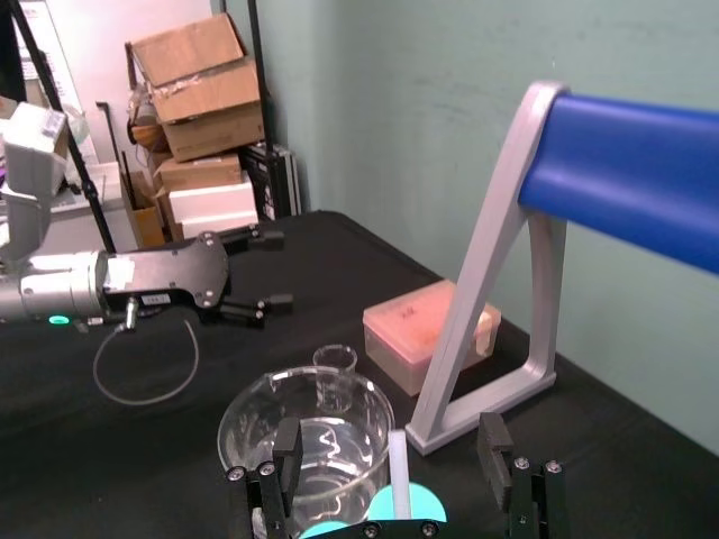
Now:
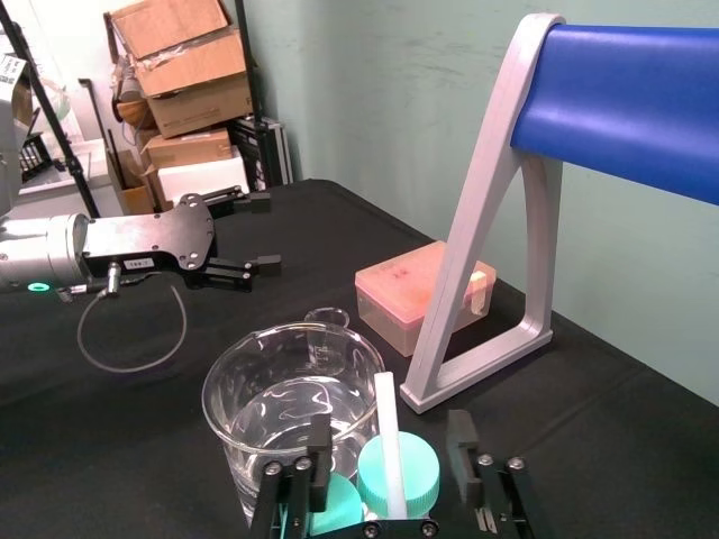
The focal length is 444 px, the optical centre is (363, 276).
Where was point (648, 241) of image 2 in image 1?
[651, 283]
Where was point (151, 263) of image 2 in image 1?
[167, 299]
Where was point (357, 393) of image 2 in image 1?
[368, 439]
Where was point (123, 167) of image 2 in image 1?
[134, 188]
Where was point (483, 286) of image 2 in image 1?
[488, 328]
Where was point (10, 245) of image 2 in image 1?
[36, 279]
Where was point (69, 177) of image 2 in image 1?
[83, 201]
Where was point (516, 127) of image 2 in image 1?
[523, 186]
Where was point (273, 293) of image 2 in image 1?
[282, 326]
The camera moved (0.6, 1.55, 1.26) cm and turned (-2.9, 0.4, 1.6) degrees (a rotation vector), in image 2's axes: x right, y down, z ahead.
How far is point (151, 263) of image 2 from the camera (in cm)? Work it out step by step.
Same point in image 1: (167, 299)
Lens distortion: small
Corrected for the turn = (167, 299) rotated by (2.9, -0.4, -1.6) degrees = (164, 282)
Parallax in y = 282 - 263 = 19 px
Pixels from centre = 282 - 276 = 6 px
Depth = (focal length * move down - pixels from centre * move ahead) / parallax = (444 * 1.55 - 6 * 1.26) / 19 = (688.2 - 7.56) / 19 = 680.64 / 19 = 35.8 cm
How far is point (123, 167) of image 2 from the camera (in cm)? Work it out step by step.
Same point in image 1: (134, 188)
Lens distortion: small
Corrected for the turn = (134, 188) rotated by (2.9, -0.4, -1.6) degrees = (125, 171)
Parallax in y = 171 - 167 = 4 px, too small to triangulate
Estimated depth ≈ 228.8 cm
